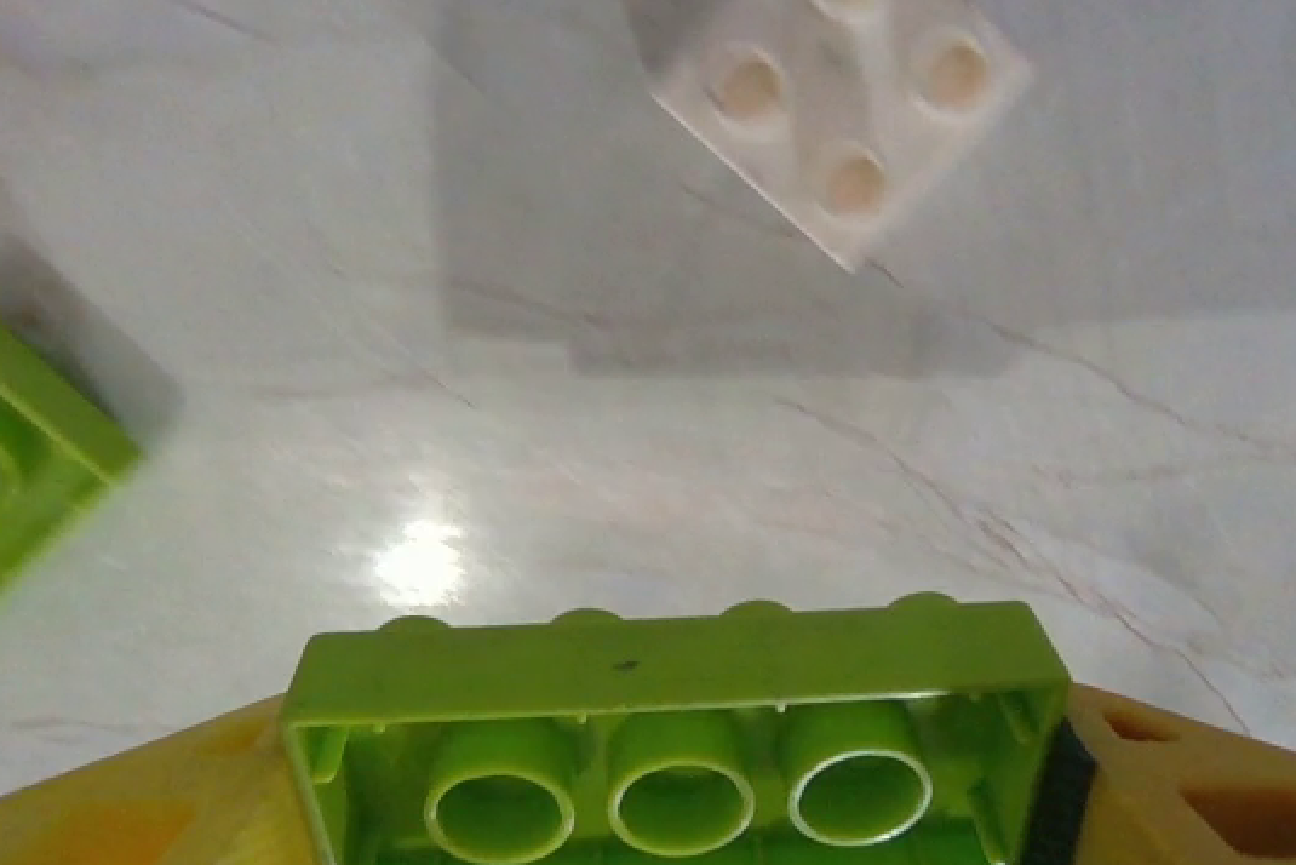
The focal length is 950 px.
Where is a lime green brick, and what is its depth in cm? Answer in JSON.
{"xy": [587, 776], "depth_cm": 8.7}
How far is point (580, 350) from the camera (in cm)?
13.8
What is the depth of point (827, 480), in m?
0.146
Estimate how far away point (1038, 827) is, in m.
0.089
